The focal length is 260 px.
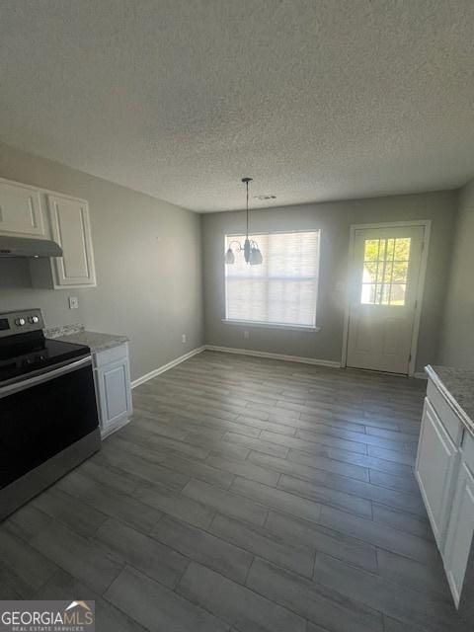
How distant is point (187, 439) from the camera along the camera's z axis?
8.14 feet

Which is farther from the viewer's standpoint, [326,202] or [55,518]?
[326,202]

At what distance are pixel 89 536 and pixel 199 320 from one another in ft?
12.3

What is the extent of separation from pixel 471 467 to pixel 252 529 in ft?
4.04

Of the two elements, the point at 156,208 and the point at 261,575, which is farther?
the point at 156,208

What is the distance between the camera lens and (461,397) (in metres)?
1.38

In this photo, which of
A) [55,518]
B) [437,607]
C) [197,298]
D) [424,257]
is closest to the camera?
[437,607]

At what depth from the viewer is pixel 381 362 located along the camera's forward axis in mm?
4047

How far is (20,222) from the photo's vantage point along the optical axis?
79.9 inches

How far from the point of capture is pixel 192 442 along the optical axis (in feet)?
8.00

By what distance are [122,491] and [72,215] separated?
7.64 feet

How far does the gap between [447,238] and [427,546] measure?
352cm

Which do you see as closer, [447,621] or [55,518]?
[447,621]

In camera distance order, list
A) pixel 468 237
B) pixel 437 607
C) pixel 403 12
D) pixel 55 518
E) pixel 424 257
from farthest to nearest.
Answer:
pixel 424 257, pixel 468 237, pixel 55 518, pixel 437 607, pixel 403 12

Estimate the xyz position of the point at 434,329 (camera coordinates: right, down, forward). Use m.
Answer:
(2.77, 0.19, 3.72)

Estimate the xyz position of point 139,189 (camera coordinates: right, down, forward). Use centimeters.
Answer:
(-123, -160, 334)

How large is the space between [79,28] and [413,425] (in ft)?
12.2

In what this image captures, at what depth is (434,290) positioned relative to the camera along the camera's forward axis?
3633 mm

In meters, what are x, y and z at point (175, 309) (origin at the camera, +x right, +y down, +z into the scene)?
(-1.02, -0.11, 4.36)

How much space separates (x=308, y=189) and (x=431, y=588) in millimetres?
3633

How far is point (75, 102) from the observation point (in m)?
1.62

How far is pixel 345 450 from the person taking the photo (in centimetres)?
232

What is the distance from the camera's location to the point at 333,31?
1137 mm
